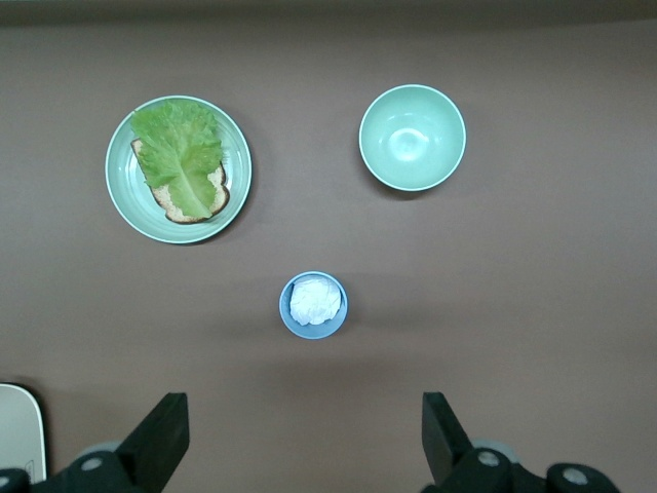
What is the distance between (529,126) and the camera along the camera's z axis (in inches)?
21.66

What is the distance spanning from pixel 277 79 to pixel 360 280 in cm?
30.5

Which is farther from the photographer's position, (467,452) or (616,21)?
(616,21)

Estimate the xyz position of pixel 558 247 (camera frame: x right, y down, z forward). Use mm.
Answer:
(319, -6, 555)

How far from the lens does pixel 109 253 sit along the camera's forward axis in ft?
1.857

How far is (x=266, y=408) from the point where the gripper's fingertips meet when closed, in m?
0.446

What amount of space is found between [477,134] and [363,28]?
216 millimetres

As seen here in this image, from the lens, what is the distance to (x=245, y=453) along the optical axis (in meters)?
0.573

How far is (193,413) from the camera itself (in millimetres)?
572

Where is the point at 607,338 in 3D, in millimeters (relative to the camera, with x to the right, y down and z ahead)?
(391, 124, 559)

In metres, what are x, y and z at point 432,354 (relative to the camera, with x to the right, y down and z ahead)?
(0.143, 0.147, 0.564)

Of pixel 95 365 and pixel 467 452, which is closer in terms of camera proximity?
pixel 467 452

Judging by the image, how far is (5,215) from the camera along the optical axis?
56.6 centimetres

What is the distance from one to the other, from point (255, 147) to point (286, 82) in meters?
0.100

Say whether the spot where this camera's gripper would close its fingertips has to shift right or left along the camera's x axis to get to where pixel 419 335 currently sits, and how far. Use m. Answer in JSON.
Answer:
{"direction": "right", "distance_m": 0.134}

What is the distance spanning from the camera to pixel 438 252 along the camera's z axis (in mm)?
559

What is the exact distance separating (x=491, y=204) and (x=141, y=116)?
49.2cm

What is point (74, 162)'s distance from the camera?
0.562m

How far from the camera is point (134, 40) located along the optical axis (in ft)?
1.821

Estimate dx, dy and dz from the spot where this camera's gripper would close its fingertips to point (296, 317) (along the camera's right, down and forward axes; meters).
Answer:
(-0.036, 0.025, 0.353)

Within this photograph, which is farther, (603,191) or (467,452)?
(603,191)

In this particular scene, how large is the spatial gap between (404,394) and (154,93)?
55.5 cm

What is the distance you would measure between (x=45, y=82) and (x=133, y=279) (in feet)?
1.002

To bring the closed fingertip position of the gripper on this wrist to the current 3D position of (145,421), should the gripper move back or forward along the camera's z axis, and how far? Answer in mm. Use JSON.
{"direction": "back", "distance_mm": 38}

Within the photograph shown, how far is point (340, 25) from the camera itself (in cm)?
54.9
